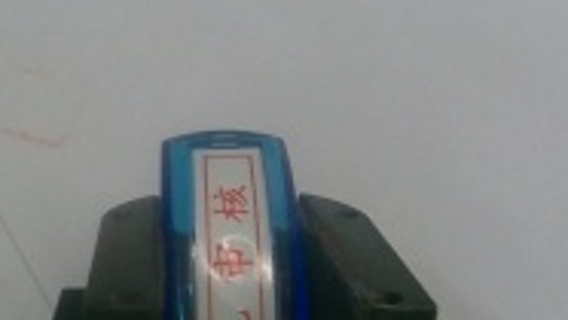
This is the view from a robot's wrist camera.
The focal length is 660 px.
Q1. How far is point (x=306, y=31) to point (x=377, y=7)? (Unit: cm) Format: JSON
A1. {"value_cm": 2.6}

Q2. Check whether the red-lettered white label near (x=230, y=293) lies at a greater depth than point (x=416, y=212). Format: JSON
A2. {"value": false}

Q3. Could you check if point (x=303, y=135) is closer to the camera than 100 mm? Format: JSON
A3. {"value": false}

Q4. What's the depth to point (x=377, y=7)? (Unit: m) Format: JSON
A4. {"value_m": 0.225}

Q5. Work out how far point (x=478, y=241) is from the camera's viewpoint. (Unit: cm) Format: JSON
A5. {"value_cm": 18.3}

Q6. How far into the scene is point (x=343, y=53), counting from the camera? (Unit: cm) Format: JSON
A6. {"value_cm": 21.3}

